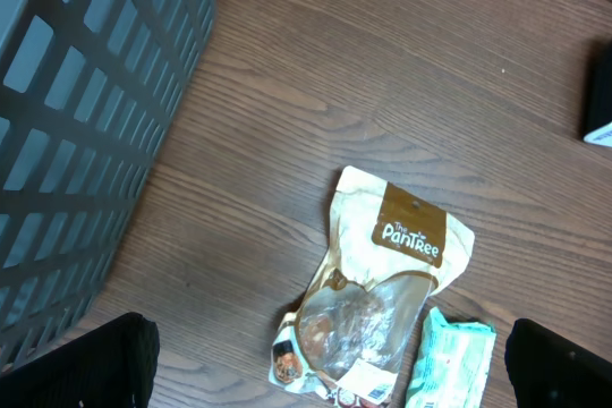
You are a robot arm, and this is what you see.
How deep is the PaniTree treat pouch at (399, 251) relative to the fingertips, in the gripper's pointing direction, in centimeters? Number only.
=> 20.9
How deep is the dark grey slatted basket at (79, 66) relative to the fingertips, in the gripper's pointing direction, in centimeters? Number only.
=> 10.4
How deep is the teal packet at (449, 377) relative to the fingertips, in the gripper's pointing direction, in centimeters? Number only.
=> 17.7
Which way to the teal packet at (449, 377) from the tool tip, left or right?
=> right
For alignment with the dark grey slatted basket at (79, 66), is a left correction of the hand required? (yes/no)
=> Yes
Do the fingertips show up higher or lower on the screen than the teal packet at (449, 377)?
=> Higher
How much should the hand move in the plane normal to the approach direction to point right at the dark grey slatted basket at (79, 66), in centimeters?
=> 11.2 to the left and 5.6 up
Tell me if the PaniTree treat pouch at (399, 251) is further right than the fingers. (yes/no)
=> Yes
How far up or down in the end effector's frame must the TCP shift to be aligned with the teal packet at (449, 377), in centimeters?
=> 23.7 down
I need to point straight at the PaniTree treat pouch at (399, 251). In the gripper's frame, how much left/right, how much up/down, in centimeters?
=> 6.3 to the right and 11.1 down
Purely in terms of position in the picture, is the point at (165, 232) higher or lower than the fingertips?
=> Higher
